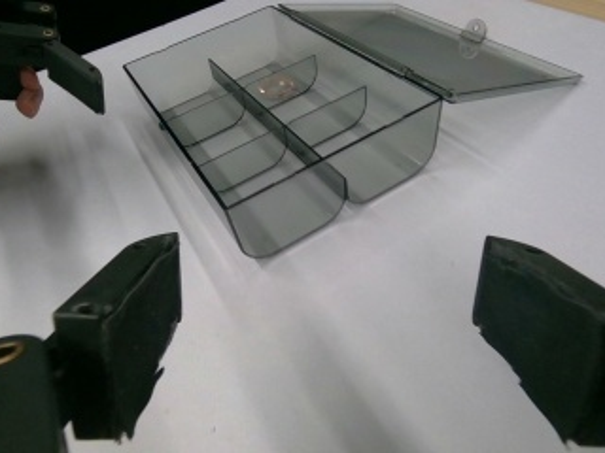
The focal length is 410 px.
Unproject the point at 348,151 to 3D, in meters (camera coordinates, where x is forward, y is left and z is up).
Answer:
(0.192, -0.021, 0.035)

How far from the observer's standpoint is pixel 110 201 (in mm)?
263

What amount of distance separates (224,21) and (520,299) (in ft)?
1.431

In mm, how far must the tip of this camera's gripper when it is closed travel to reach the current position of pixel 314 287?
87

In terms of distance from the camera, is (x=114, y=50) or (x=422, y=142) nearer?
(x=422, y=142)

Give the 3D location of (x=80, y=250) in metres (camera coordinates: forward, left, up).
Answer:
(0.237, 0.131, -0.014)

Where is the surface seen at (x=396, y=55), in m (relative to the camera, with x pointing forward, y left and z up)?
(0.325, -0.073, 0.134)

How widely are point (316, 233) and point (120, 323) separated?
15.9 centimetres

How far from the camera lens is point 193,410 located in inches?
6.53

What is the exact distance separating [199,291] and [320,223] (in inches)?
2.81

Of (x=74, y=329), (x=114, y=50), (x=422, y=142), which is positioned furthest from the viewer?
(x=114, y=50)

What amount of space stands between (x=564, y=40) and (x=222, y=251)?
287 mm

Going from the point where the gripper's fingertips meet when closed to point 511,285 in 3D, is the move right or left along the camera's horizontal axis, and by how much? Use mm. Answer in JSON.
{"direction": "right", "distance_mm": 39}

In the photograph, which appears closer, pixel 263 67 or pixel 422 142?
pixel 422 142

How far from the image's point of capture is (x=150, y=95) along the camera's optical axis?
0.306 m

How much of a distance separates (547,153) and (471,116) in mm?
52

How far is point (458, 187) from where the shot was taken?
224 millimetres

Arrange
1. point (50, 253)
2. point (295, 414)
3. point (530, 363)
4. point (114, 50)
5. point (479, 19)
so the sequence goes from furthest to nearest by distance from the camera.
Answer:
point (114, 50), point (479, 19), point (50, 253), point (295, 414), point (530, 363)

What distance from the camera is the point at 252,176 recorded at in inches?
9.81

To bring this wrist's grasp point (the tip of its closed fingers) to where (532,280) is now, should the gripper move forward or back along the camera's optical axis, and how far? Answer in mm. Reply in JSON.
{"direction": "back", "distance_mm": 33}

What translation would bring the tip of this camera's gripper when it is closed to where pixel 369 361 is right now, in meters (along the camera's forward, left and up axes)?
(0.056, -0.023, -0.049)

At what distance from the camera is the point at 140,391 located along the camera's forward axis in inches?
2.86

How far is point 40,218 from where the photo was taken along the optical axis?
26.2cm

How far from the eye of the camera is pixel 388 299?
186 mm

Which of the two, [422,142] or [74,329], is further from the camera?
[422,142]

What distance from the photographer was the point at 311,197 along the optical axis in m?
0.199

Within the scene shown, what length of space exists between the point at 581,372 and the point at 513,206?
15.6cm
